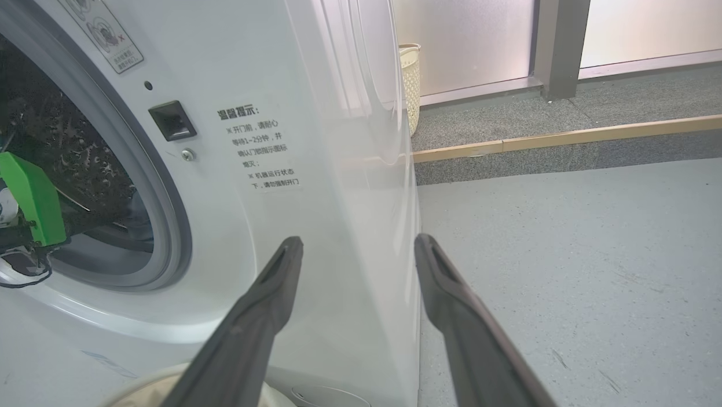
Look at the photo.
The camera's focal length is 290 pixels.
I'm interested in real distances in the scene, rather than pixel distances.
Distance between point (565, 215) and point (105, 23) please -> ~0.853 m
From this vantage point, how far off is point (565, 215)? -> ~0.695 m
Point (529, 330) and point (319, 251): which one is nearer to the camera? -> Point (319, 251)
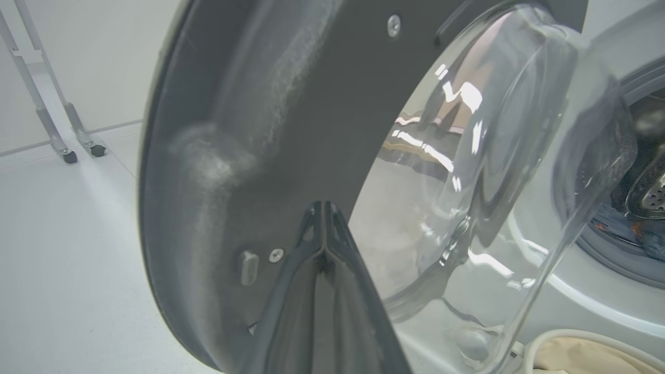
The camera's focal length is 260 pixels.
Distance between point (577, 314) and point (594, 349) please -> ~0.058 m
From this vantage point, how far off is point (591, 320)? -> ~0.413 m
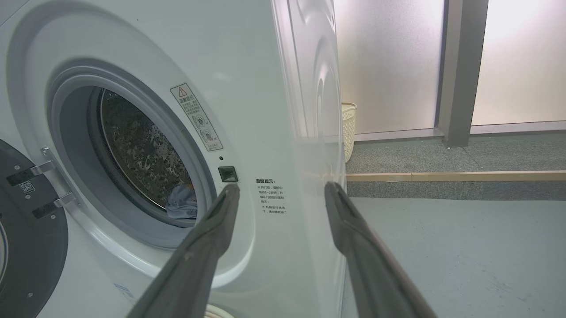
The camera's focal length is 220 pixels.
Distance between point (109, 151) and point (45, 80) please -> ~0.184 m
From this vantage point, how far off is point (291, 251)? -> ~0.282 m
